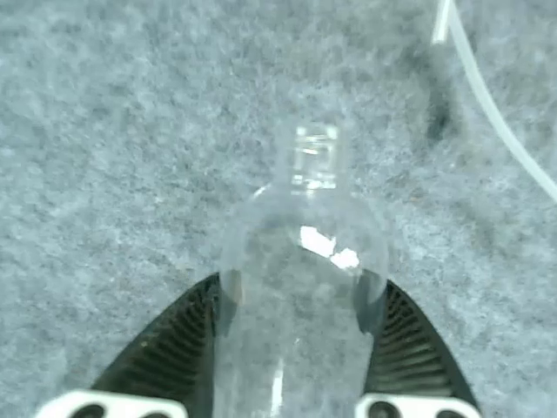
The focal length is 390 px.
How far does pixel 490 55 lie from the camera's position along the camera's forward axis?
0.116m

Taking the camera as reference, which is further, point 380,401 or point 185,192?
point 185,192

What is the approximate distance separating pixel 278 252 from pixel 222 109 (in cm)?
4.6

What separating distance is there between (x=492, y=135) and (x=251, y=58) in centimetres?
7.6

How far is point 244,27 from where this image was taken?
113 mm

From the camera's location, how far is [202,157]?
11.9 centimetres

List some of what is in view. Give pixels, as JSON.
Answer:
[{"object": "clear bottle", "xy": [305, 210]}]

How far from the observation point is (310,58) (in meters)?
0.115

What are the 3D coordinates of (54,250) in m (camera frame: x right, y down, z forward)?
(-0.073, 0.013, 0.124)

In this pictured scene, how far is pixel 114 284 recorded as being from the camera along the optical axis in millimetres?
126

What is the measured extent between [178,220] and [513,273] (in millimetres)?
110

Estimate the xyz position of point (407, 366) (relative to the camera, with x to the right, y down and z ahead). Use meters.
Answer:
(0.027, 0.035, 0.089)

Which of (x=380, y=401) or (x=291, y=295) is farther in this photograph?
(x=291, y=295)

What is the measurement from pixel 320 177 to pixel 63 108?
3.08 inches

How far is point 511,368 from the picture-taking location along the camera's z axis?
13.7 centimetres

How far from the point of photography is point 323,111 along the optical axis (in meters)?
0.118

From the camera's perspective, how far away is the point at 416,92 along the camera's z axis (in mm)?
117

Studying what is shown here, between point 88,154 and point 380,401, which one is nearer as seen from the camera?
point 380,401
